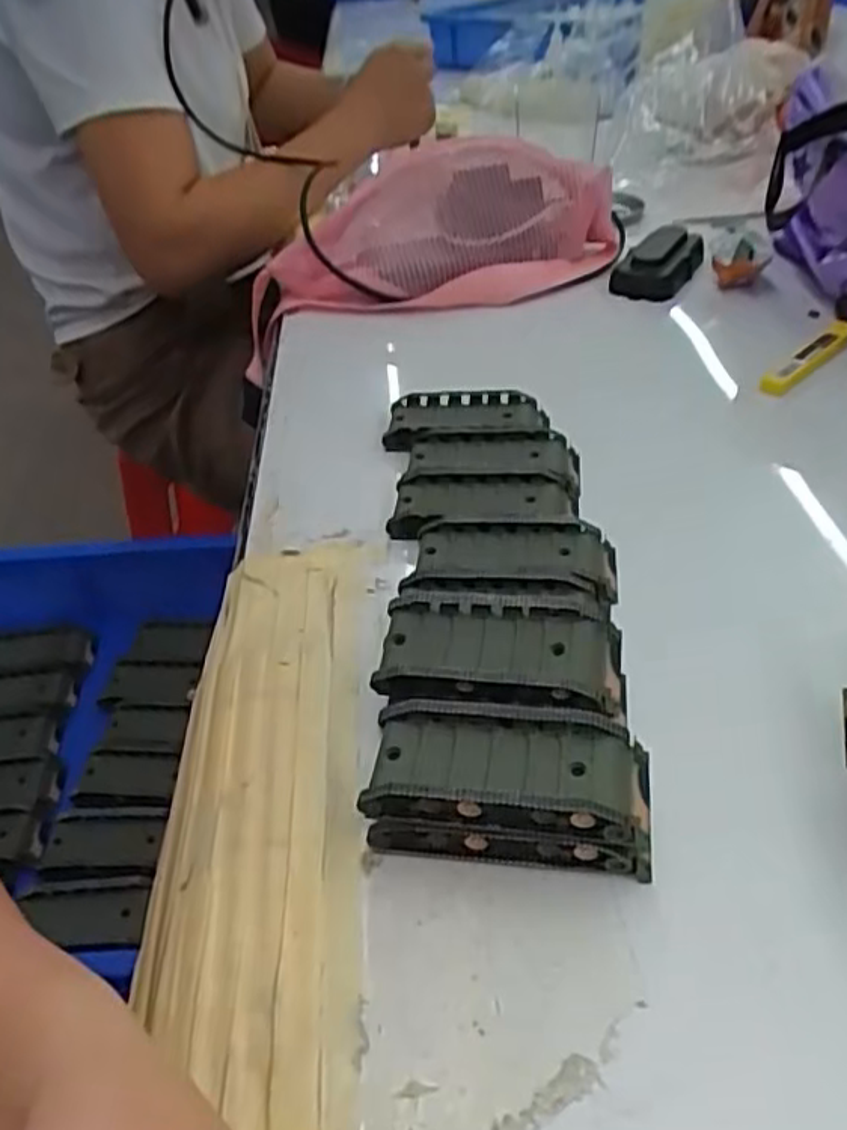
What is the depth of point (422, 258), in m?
0.649
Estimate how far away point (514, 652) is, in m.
0.348
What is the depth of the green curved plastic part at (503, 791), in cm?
31.8
